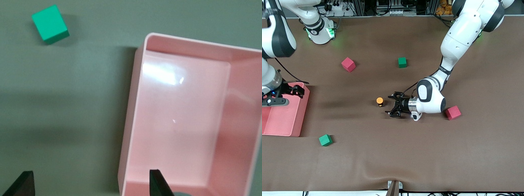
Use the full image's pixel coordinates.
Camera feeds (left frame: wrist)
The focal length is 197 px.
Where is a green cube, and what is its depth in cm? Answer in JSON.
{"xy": [49, 25], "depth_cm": 35.0}
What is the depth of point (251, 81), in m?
0.382
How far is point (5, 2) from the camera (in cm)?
38.2
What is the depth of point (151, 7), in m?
0.407
